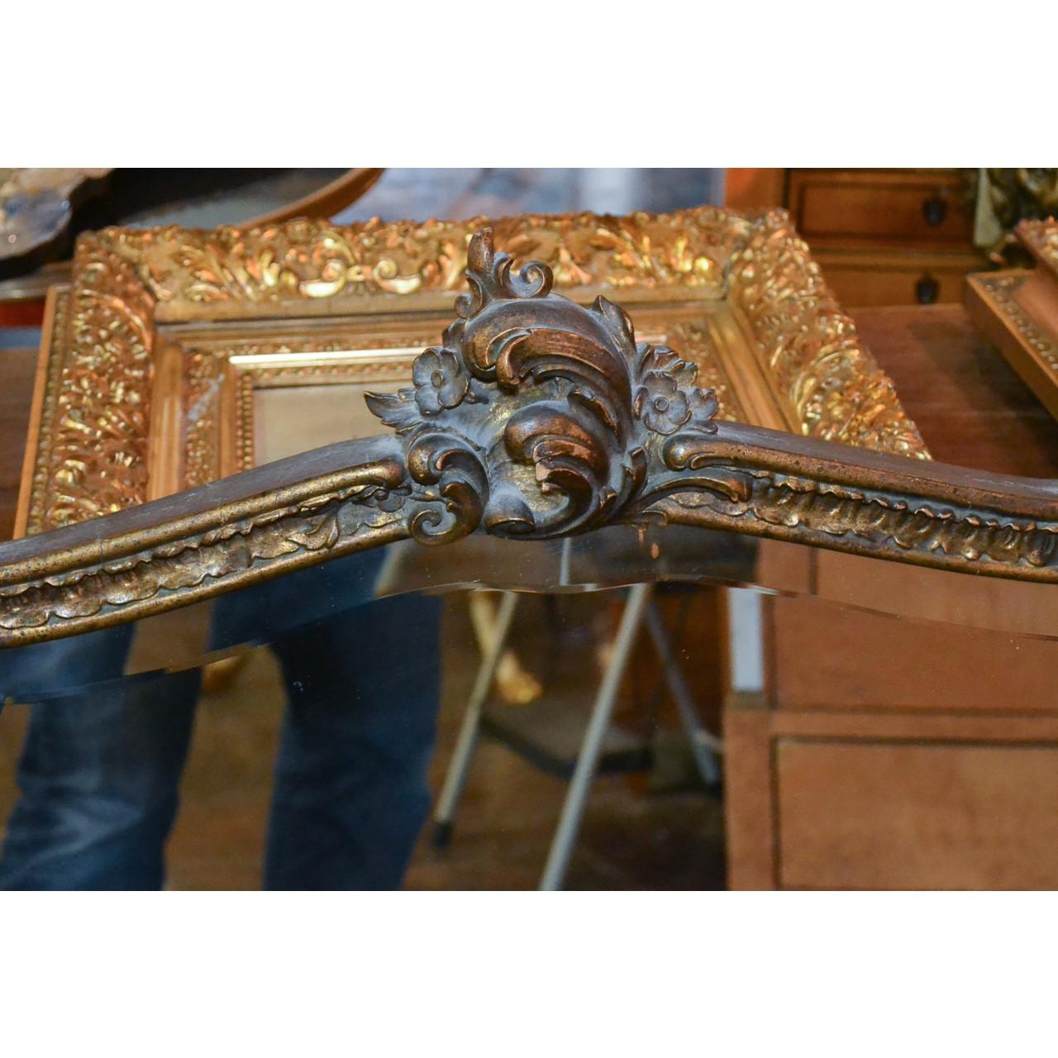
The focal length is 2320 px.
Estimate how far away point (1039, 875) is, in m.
1.47
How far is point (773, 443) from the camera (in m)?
1.28
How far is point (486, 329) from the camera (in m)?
1.23
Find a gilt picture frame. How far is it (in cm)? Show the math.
Location: (365, 327)
Edge pixels: (41, 365), (835, 302)
Size in pixels = √((835 − 41)² + (365 − 302)²) = 796 px
Real size ≈ 62.0 cm
Distance from the camera = focal length × real size ÷ size in pixels = 2320 × 62.0 ÷ 796 = 180.7 cm
